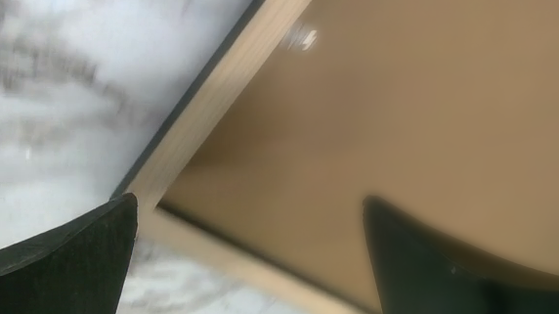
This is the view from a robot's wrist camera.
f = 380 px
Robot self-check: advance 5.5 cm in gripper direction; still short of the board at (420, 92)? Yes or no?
Yes.
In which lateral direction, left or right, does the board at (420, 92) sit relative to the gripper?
Right.
